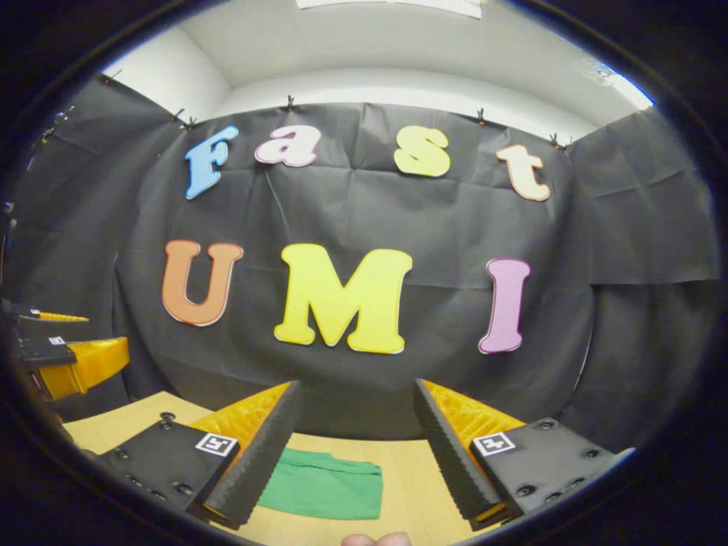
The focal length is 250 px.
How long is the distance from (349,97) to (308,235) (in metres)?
0.740

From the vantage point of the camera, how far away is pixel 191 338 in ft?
1.892

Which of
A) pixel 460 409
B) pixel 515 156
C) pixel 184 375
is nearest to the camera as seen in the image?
pixel 460 409

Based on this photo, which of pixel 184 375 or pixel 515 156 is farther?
pixel 515 156

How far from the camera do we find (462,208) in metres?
0.668

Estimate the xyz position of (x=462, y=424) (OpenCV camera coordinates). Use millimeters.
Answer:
(45, 75, 82)

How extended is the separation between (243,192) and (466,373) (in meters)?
0.899

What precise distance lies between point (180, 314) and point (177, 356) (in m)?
0.158

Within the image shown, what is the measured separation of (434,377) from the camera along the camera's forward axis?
57.2 cm

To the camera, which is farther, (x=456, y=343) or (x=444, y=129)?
(x=444, y=129)

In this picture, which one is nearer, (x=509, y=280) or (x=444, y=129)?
(x=509, y=280)

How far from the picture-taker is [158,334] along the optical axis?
564 mm

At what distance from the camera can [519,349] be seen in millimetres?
576

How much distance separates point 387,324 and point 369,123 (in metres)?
0.779

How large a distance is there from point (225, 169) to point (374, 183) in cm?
51.7

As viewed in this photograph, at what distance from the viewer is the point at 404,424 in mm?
560

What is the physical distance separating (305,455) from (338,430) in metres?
0.144

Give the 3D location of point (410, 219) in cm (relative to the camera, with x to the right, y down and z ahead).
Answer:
(13.1, -17.0, 66.0)

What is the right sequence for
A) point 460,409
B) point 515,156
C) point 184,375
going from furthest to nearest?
point 515,156 > point 184,375 > point 460,409

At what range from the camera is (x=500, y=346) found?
577mm

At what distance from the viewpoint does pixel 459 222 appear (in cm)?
65.8

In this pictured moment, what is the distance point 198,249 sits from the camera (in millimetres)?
624

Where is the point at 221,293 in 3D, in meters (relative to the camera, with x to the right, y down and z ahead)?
(-0.407, 0.063, 0.611)
